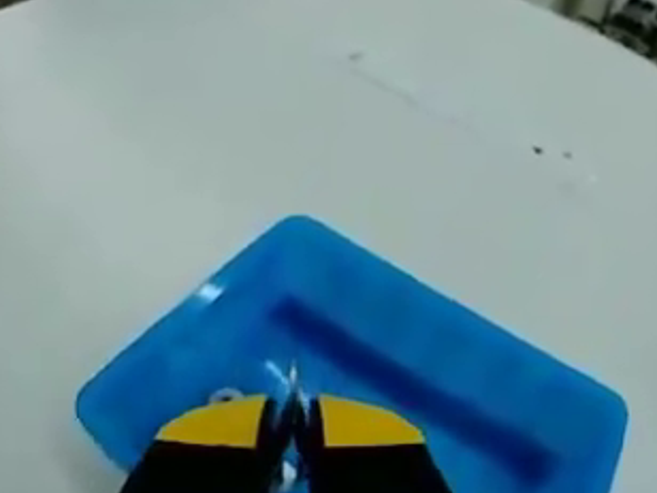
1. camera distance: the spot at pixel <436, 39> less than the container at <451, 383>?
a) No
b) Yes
a)
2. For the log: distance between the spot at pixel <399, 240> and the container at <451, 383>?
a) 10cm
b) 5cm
a)
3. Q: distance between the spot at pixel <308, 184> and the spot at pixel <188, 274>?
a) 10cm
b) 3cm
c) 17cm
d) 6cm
a)
